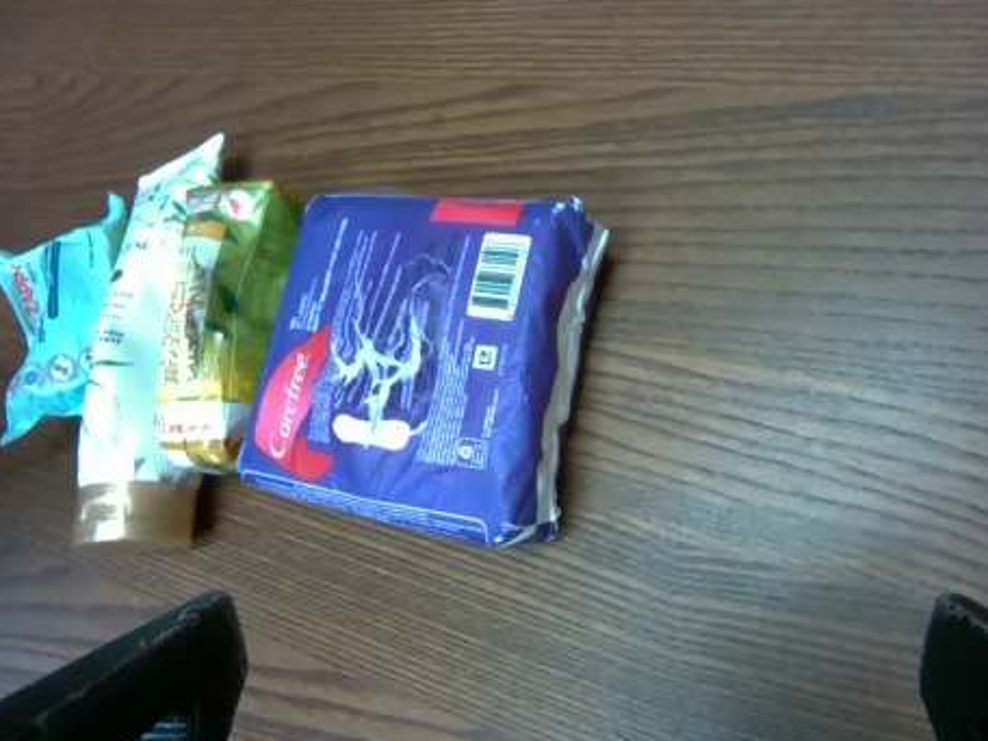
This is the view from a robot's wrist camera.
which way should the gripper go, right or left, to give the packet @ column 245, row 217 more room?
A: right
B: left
A
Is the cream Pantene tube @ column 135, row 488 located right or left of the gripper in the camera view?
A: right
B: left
B
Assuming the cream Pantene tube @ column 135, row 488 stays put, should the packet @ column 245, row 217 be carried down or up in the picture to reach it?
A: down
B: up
A
